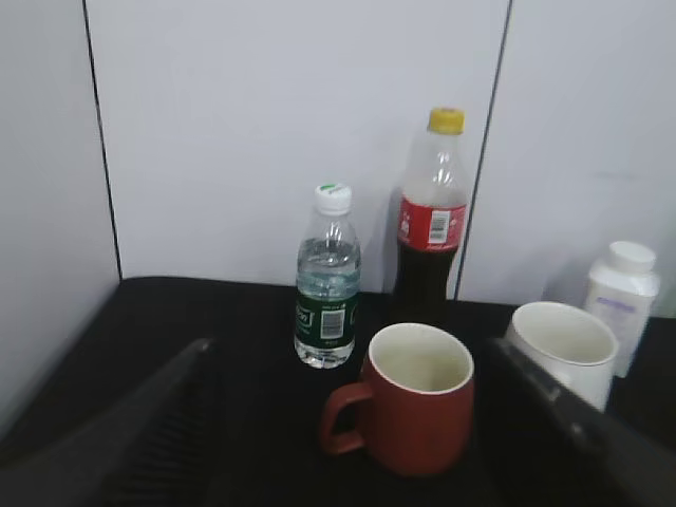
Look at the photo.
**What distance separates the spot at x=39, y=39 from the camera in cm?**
Somewhere near 43.5 cm.

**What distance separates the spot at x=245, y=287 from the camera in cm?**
Somewhere near 60.2 cm.

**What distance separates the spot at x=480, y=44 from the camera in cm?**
Somewhere near 49.7 cm.

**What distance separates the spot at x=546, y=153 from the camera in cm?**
Somewhere near 53.7 cm.

